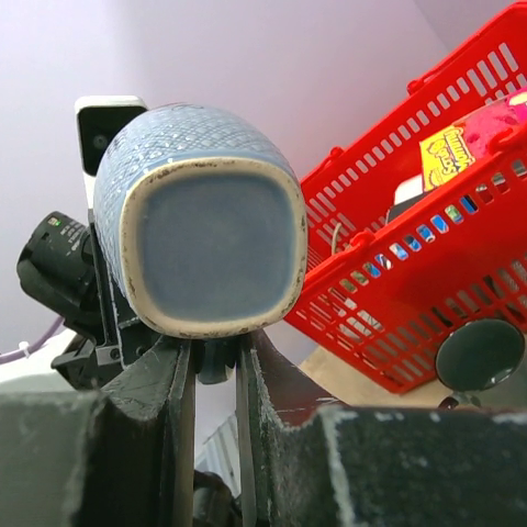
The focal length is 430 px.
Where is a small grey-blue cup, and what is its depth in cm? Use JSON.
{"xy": [199, 208], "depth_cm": 9.2}
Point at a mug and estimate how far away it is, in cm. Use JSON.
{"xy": [488, 361], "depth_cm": 46.7}
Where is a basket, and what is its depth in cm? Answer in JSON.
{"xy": [472, 253], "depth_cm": 43.8}
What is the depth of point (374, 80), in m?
0.740
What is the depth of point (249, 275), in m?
0.100
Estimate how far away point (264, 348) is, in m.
0.106
